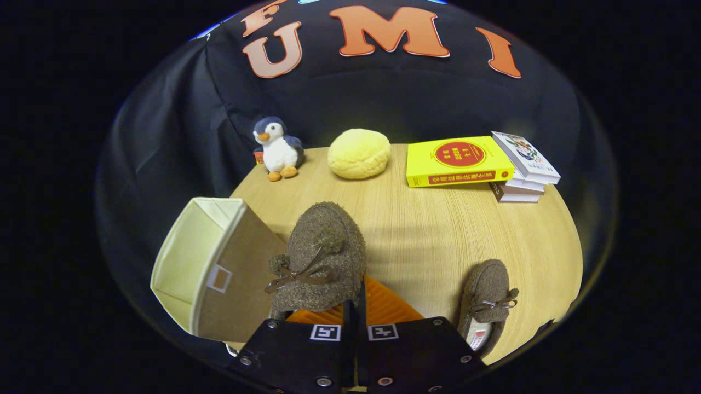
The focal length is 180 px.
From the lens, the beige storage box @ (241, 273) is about 20.4 centimetres away.
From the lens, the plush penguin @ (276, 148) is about 50.1 centimetres away.
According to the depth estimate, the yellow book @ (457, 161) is 37.8 centimetres from the camera.
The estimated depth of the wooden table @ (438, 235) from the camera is 32.6 centimetres.
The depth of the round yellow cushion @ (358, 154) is 42.0 centimetres.
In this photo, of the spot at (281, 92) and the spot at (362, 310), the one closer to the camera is the spot at (362, 310).
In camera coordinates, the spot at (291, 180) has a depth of 54.1 centimetres.
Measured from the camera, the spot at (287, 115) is 70.2 centimetres away.
